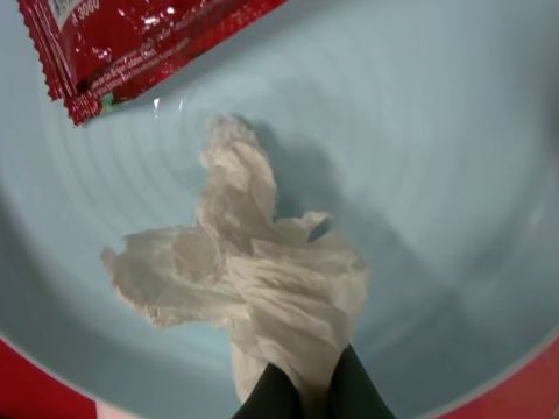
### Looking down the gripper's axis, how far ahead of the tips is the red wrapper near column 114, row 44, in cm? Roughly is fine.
2 cm forward.

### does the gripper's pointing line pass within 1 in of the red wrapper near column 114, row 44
no

